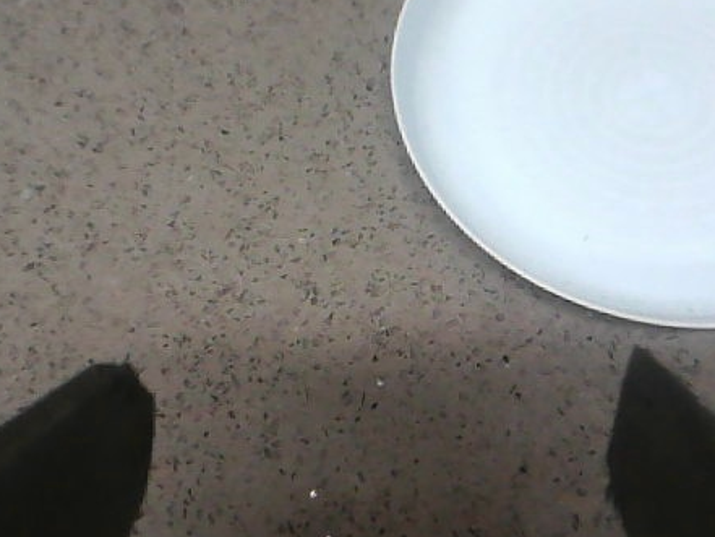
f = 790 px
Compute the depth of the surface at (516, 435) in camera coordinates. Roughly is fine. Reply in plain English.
Around 24 cm.
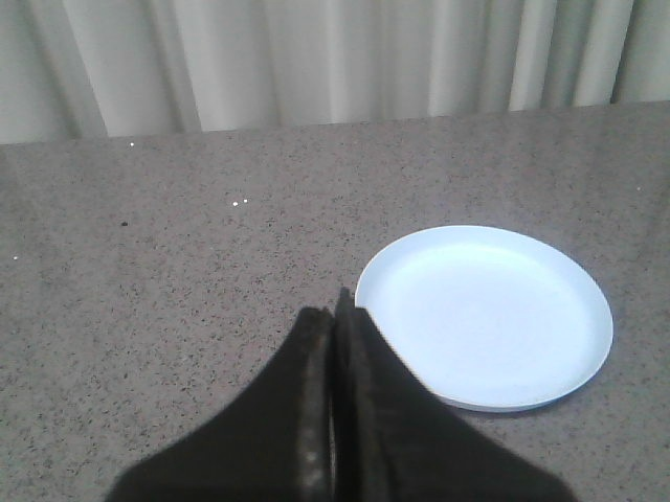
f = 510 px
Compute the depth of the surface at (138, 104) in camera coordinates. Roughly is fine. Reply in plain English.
Around 69 cm.
